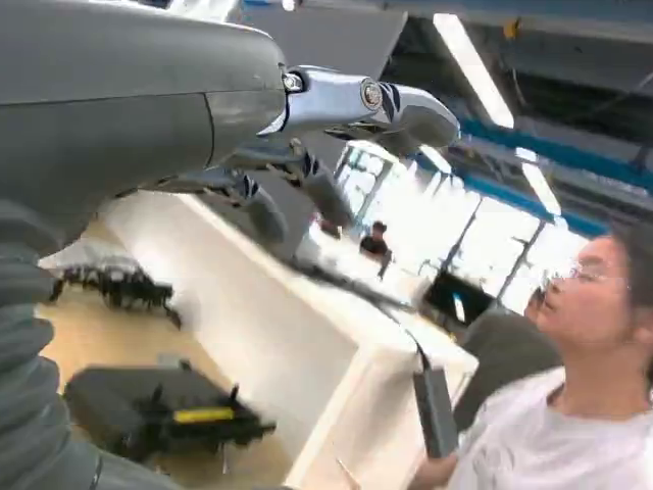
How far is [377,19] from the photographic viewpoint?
0.392 metres

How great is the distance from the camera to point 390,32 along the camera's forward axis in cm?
37.6

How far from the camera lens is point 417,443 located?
0.401 metres

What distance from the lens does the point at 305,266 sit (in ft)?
1.358

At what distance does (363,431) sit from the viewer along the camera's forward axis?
346 mm

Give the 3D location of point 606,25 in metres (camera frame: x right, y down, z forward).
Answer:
(1.329, -1.044, 1.990)

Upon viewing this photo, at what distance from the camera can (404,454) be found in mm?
394

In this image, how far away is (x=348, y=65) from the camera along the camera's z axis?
15.93 inches

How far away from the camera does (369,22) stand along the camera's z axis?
0.396m

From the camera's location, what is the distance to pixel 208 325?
2.544ft

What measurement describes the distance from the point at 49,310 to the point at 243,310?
26.8 centimetres

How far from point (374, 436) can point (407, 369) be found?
0.063m

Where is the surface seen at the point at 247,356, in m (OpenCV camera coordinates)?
(-0.123, 0.176, 0.692)

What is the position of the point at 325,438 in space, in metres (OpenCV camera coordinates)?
(0.000, 0.143, 0.322)
